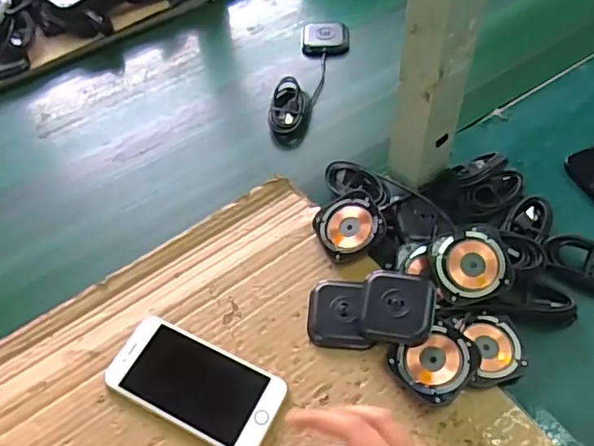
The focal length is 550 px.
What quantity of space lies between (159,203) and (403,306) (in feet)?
0.931

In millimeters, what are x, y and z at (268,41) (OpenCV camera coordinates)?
(-36, -235, 721)

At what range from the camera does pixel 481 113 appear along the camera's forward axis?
2.023ft

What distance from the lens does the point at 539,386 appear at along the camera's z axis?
428 mm

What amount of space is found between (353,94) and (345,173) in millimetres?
146

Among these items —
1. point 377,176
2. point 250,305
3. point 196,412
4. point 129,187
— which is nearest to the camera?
point 196,412

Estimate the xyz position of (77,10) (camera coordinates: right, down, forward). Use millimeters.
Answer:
(-279, -271, 706)

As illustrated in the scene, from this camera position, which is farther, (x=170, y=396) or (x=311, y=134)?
(x=311, y=134)

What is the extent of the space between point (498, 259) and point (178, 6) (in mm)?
543

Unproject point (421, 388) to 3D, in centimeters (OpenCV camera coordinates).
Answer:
(9.3, 12.5, 41.7)

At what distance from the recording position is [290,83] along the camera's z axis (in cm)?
64.0

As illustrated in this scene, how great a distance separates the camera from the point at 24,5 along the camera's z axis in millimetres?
718

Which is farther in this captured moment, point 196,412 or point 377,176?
point 377,176

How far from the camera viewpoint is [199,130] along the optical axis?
630mm

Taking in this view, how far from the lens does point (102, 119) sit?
65.0 centimetres

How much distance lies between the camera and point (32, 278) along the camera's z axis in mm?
545

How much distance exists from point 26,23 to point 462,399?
0.669m

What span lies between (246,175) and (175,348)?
0.218 metres

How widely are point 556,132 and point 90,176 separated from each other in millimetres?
498

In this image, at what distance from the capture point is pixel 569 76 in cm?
65.5

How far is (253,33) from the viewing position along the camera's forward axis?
73.3cm

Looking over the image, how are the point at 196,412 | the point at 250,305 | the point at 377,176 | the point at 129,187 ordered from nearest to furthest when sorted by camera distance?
the point at 196,412
the point at 250,305
the point at 377,176
the point at 129,187
